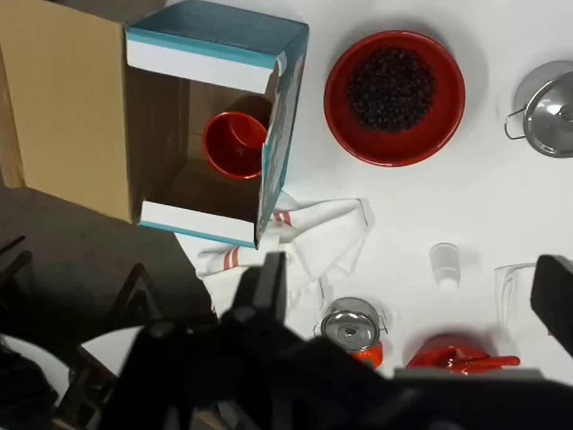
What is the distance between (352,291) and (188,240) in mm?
294

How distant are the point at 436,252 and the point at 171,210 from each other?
1.287 ft

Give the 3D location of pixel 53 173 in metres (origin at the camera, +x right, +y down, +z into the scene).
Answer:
(-0.268, -0.048, 0.549)

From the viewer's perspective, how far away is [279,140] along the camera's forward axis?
52.1 centimetres

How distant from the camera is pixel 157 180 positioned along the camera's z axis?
0.60 m

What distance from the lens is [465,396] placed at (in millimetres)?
88

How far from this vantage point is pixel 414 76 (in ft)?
1.79

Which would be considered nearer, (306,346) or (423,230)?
(306,346)

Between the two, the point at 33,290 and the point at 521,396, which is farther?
the point at 33,290

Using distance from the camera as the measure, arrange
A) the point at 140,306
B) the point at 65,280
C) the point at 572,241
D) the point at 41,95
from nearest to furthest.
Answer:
the point at 41,95, the point at 572,241, the point at 140,306, the point at 65,280

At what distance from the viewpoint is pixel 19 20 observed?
460mm

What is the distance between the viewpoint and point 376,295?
0.77 m

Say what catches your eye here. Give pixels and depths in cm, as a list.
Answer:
- pot (535, 81): 50.3 cm

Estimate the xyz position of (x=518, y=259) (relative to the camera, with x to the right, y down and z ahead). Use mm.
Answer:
(357, 69, 671)

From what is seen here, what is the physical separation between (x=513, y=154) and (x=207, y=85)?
0.42 meters

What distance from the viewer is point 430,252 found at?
698 millimetres

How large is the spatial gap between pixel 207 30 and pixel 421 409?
464mm

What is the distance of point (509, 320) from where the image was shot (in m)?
0.72
